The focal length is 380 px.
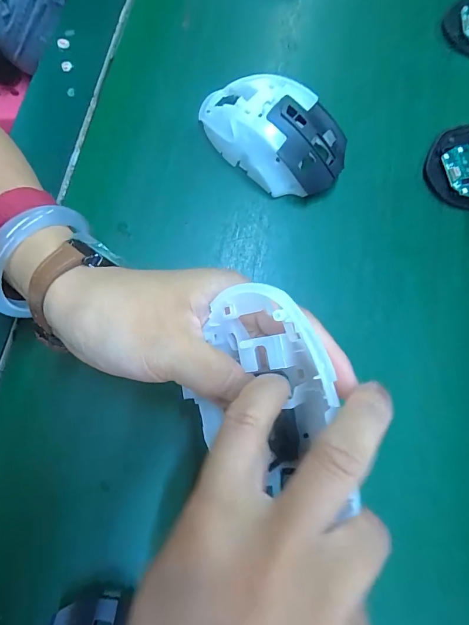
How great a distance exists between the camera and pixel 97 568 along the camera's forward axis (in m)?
0.21

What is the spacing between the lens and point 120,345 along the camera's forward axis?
0.508 ft

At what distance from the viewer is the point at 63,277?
16.9 cm

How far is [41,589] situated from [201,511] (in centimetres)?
16.6

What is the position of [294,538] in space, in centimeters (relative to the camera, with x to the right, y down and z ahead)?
(1.8, 6.8, 11.4)

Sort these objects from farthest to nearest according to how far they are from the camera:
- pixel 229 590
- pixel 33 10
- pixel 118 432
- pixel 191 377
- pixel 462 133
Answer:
pixel 33 10 → pixel 462 133 → pixel 118 432 → pixel 191 377 → pixel 229 590

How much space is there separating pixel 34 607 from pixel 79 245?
0.21 m

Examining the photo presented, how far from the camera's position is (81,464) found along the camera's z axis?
232 mm

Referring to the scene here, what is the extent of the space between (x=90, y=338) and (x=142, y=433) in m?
0.11

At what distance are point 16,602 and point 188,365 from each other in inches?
7.56

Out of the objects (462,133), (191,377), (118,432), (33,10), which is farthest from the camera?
(33,10)

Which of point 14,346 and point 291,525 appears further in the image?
point 14,346

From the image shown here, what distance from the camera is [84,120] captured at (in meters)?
0.29

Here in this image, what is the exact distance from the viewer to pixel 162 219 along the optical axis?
285 millimetres

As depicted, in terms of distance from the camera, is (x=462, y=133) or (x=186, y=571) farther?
(x=462, y=133)

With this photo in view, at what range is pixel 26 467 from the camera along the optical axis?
23.0 centimetres

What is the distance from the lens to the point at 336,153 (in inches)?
11.24

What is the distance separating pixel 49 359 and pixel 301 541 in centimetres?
20.5

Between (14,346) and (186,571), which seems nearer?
(186,571)

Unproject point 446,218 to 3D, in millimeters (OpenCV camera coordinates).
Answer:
(160, -71, 300)

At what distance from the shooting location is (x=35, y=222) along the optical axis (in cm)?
18.8

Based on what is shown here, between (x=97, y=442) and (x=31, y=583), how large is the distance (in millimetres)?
85

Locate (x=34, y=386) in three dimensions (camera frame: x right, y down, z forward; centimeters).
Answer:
(-13.6, 5.0, 24.7)
